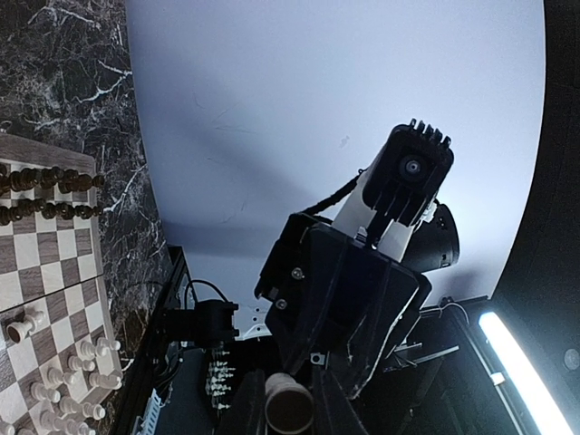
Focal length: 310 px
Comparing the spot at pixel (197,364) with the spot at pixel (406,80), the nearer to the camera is the spot at pixel (406,80).
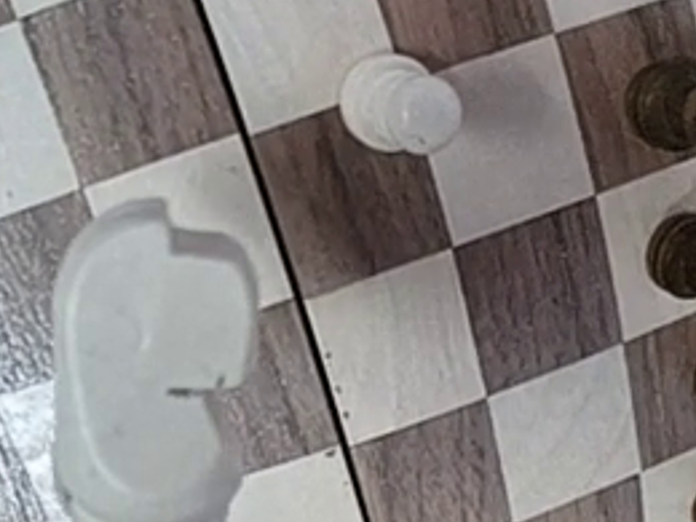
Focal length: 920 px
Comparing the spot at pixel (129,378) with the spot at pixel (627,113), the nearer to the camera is the spot at pixel (129,378).
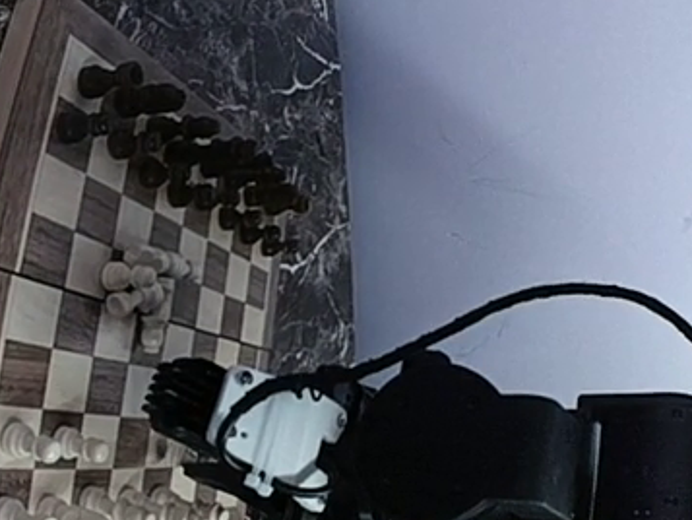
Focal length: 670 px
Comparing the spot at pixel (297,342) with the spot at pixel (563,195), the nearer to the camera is the spot at pixel (297,342).
